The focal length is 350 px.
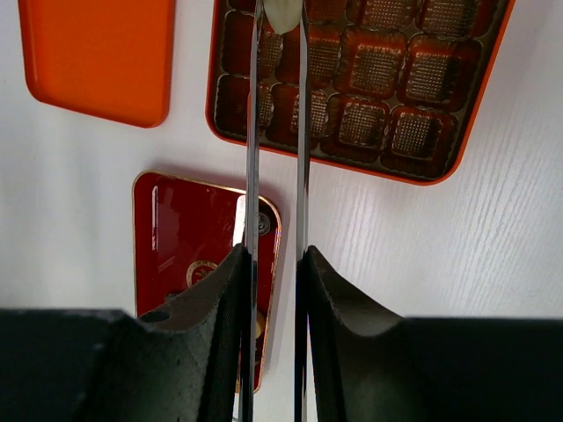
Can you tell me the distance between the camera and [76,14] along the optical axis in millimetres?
337

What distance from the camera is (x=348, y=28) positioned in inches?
9.05

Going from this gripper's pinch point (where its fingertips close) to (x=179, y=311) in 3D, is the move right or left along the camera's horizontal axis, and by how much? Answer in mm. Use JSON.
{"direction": "left", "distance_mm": 21}

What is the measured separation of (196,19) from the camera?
29.9 centimetres

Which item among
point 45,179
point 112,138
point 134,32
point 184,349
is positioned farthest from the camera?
point 45,179

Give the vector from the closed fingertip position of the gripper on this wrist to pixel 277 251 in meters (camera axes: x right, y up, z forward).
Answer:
(-0.002, -0.019, 0.169)

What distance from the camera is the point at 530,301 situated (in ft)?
0.89

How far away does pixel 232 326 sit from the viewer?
85mm

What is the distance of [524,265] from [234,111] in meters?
0.26

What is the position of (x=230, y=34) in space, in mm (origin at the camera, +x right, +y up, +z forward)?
(-37, 126, 245)

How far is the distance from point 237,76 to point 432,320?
25.2 cm

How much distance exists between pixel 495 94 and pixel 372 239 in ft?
0.47

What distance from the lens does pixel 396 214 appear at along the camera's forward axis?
0.29 meters

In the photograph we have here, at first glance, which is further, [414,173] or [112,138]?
[112,138]

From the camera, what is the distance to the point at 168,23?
0.997 ft

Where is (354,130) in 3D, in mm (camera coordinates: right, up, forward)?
(53, 59, 254)

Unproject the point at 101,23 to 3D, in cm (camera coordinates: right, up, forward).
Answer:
(-17.5, 18.1, 32.9)

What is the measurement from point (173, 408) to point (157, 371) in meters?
0.01

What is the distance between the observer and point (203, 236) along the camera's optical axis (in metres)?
0.36

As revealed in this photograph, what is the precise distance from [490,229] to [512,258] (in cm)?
3.0

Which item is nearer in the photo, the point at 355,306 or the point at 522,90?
the point at 355,306

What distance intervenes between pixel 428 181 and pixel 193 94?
0.22 meters

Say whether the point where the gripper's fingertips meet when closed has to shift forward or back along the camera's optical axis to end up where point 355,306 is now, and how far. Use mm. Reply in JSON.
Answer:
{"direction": "back", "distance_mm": 67}

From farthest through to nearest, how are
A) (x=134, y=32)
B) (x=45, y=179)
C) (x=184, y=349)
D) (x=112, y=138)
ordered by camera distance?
(x=45, y=179)
(x=112, y=138)
(x=134, y=32)
(x=184, y=349)

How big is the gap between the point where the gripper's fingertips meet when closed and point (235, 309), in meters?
0.06

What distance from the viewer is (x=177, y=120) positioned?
0.33 m
